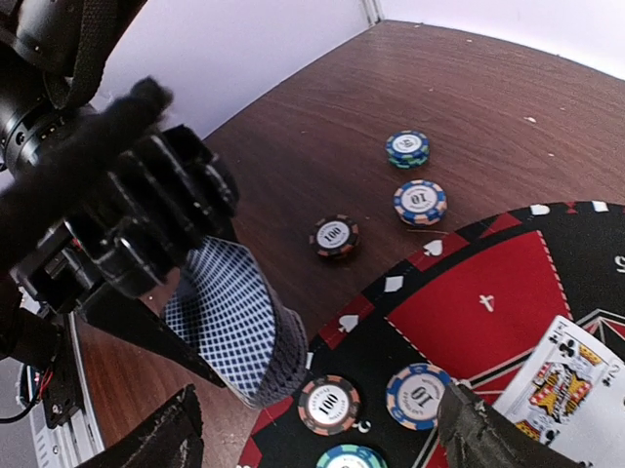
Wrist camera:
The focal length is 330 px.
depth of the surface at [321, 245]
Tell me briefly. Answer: Somewhere near 26.3 centimeters.
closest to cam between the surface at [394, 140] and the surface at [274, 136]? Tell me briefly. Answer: The surface at [394, 140] is closest.
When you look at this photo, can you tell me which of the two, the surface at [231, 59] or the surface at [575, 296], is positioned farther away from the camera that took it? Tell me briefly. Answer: That's the surface at [231, 59].
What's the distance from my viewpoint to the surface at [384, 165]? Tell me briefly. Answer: Roughly 30.7 centimeters from the viewpoint.
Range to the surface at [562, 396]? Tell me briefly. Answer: I'd say 14.3 centimeters.
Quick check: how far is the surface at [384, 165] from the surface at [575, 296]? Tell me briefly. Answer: Straight line: 20.4 centimeters.
